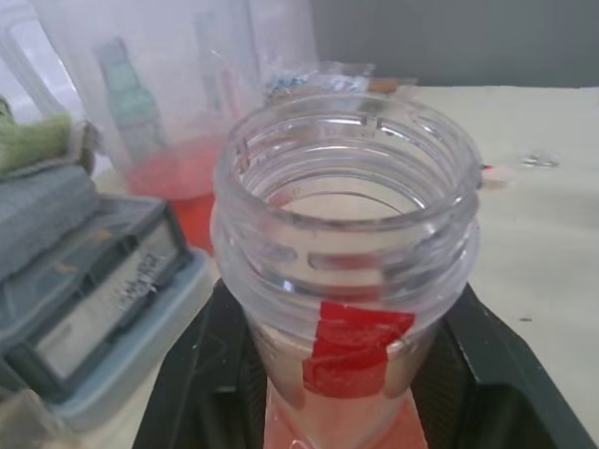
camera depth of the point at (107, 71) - 0.305 meters.
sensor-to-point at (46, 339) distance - 0.244 meters.
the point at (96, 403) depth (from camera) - 0.256 meters.
